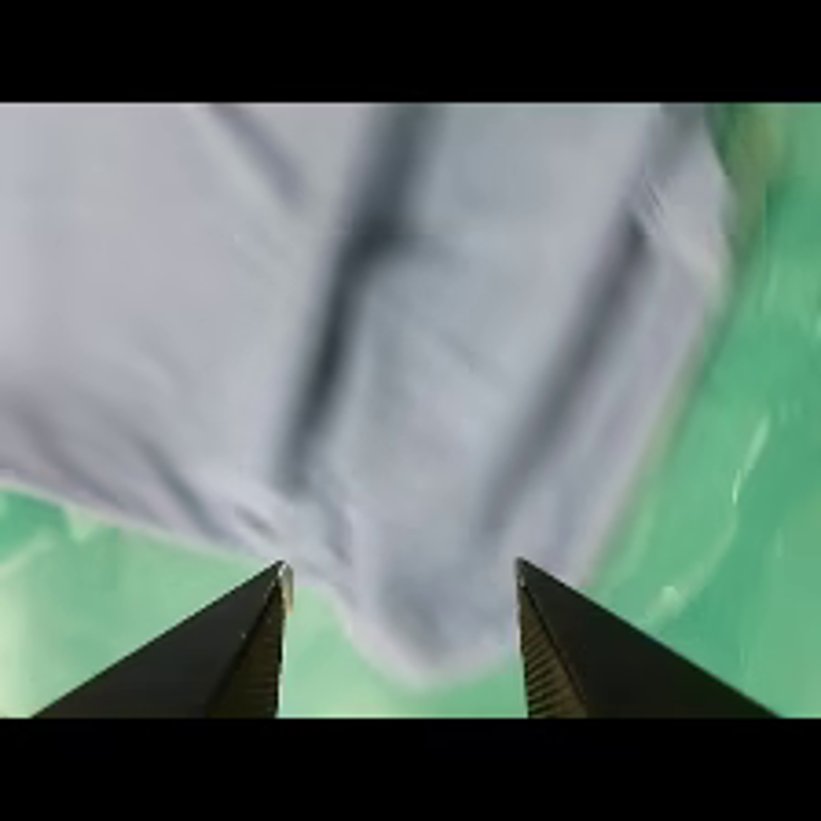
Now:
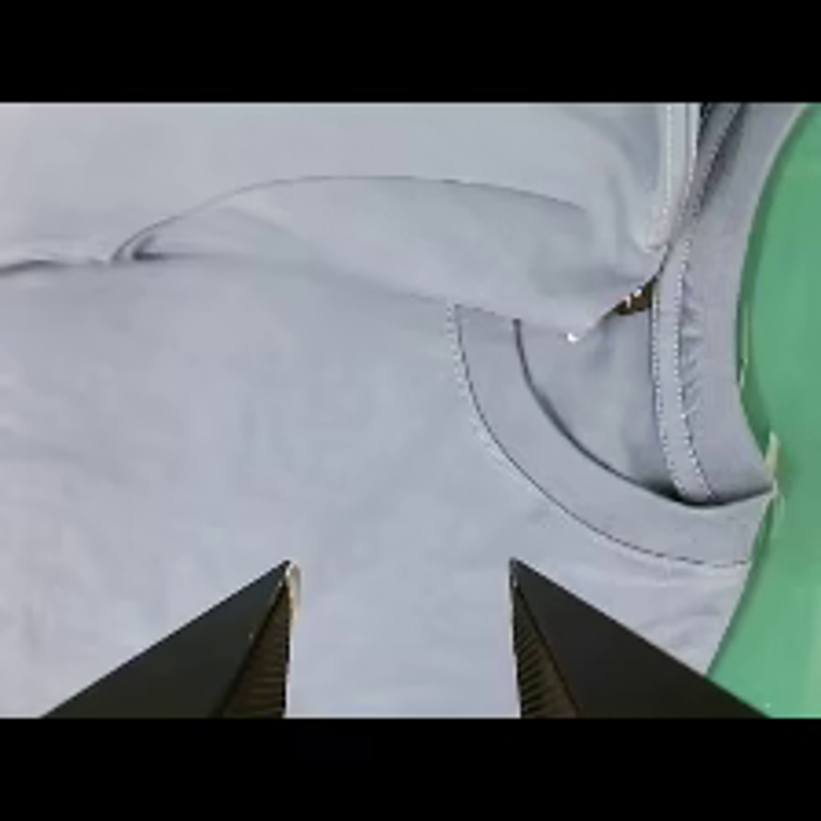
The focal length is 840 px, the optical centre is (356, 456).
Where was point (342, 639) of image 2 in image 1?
[414, 554]
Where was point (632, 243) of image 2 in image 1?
out of view
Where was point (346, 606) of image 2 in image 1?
[421, 522]
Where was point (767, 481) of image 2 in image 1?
out of view
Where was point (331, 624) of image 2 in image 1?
[404, 538]
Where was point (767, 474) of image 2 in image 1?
out of view
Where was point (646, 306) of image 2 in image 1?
out of view
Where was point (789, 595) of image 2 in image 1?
out of view
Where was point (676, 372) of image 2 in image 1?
out of view
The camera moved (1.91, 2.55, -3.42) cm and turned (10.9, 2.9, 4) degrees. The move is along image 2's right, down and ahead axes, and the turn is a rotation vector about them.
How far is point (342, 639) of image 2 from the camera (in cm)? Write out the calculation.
Same point in image 1: (414, 554)
Lens distortion: small
Corrected for the turn = (414, 554) rotated by (-10.9, -2.9, -4) degrees = (385, 718)
Disparity in y = 718 - 639 = 79 px
Pixels from centre = 718 - 456 = 262 px
Depth = (focal length * move down - pixels from centre * move ahead) / disparity = (840 * 2.55 - 262 * (-3.42)) / 79 = (2142 - (-896.04)) / 79 = 3038.04 / 79 = 38.5 cm
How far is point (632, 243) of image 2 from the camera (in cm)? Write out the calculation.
Same point in image 1: out of view, so can't triangulate
Depth ≈ 29.6 cm
